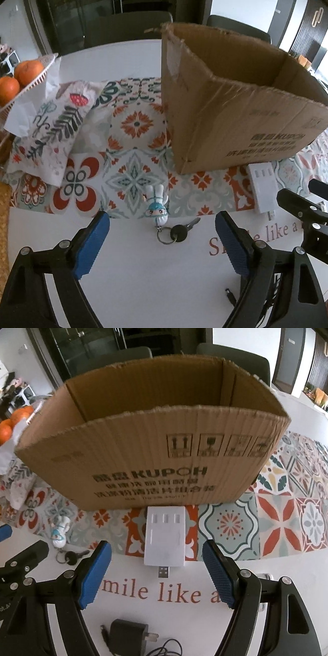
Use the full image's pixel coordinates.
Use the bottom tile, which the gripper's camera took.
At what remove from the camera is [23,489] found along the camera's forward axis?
0.733ft

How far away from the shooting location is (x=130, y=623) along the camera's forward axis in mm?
133

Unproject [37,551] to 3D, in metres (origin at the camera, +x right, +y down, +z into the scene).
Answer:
(-0.113, 0.051, 0.098)

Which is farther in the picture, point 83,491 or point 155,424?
point 83,491

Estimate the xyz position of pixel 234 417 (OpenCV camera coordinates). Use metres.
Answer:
(0.042, -0.045, 0.078)

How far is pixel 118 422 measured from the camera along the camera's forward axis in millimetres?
81

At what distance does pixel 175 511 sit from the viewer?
0.630ft

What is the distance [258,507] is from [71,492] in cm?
25.4

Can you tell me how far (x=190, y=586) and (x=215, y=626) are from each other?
70mm

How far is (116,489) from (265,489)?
222 mm

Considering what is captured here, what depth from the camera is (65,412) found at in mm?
165

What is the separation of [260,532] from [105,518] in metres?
0.226

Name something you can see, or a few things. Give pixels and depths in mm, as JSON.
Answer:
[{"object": "brown cardboard box", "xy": [154, 464], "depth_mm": 121}, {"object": "flat white plastic USB adapter", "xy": [164, 538], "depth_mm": 178}]

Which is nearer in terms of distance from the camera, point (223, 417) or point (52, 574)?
point (223, 417)

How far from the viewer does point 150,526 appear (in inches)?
7.33

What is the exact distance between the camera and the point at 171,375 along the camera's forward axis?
16.7 centimetres

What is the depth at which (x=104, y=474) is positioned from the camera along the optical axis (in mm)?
130

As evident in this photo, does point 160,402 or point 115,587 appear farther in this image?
point 160,402
